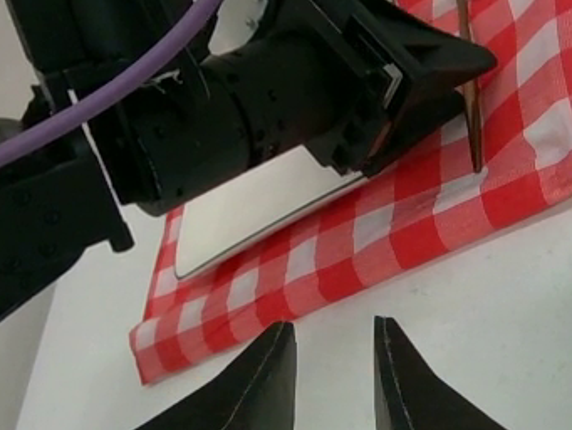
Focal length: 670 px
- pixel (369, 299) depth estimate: 0.40m
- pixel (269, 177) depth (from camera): 0.52m
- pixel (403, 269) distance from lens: 0.38m
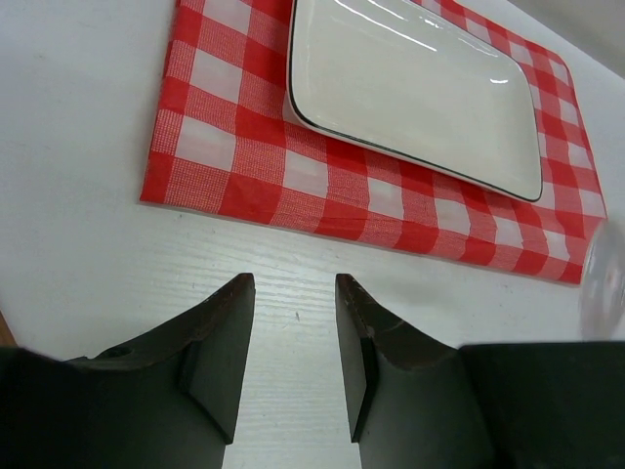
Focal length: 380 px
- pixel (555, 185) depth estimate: 0.38m
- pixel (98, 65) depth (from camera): 0.22m
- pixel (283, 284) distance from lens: 0.24m
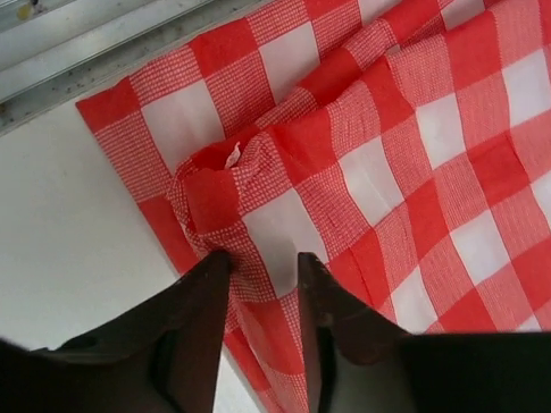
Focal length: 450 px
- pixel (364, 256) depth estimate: 0.18m
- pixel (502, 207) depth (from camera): 0.22m
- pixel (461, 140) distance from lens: 0.21m
